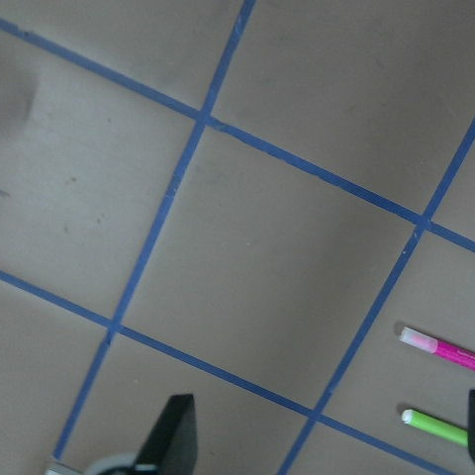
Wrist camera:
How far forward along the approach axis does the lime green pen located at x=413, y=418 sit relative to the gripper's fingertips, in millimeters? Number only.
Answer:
312
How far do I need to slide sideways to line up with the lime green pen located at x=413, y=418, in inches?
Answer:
right 4
